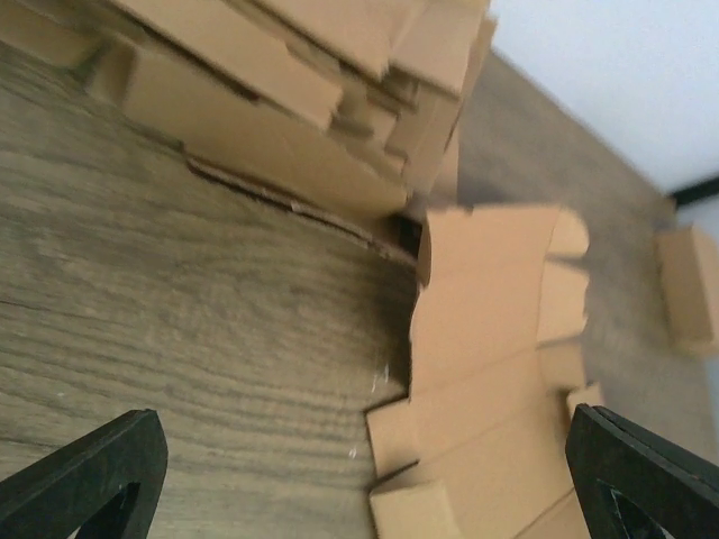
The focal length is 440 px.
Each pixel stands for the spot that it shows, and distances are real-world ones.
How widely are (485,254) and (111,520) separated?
31.6cm

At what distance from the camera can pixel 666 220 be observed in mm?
757

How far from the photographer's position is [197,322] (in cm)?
26.5

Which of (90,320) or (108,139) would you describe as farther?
(108,139)

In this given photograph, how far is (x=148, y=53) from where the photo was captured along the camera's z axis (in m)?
0.211

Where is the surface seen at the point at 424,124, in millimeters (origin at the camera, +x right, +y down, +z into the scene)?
(53, -132, 389)

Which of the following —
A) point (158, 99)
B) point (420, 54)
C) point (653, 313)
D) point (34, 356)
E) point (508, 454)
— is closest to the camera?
point (34, 356)

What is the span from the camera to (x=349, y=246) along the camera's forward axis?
348 mm

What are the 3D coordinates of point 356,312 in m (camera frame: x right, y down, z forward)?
(-0.006, 0.030, 0.335)

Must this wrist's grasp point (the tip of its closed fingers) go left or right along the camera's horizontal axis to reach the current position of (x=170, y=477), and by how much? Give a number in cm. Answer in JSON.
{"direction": "left", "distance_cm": 10.5}

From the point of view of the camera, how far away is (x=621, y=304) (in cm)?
58.1

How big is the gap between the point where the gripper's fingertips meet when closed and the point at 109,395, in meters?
0.193

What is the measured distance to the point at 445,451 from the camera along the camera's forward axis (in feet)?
1.141

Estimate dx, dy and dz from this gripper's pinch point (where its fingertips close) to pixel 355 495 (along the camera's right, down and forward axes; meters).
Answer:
(-0.006, 0.115, 0.199)

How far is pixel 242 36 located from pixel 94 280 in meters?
0.155

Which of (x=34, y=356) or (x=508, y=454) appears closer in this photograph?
(x=34, y=356)

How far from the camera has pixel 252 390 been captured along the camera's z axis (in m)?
0.273

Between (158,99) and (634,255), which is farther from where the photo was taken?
(634,255)

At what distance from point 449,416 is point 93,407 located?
0.835ft

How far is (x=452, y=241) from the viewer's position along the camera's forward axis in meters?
0.319

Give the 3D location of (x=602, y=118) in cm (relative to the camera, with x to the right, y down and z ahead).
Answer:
(37.5, -24.4, 68.5)

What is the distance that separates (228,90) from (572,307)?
360 mm

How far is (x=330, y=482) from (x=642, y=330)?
0.509 m

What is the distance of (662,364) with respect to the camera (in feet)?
1.979

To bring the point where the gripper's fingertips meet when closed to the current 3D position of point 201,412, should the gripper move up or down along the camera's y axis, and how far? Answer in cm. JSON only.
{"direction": "down", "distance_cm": 4.6}

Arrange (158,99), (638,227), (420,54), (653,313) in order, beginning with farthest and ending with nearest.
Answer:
(638,227), (653,313), (420,54), (158,99)

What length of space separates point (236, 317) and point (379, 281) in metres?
0.122
